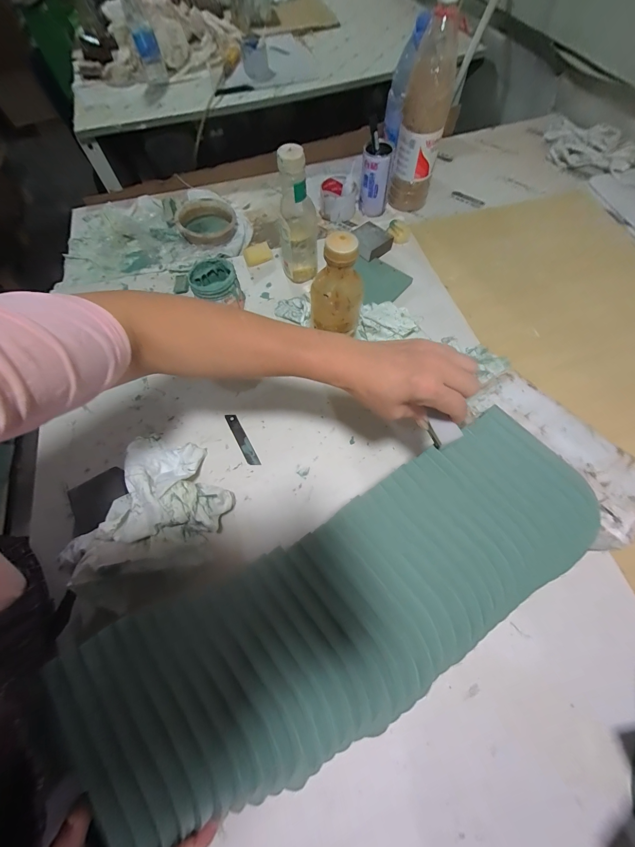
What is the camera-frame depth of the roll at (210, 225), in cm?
66.6
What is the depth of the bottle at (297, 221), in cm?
51.6
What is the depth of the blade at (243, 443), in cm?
47.1
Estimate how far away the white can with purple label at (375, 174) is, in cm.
66.2
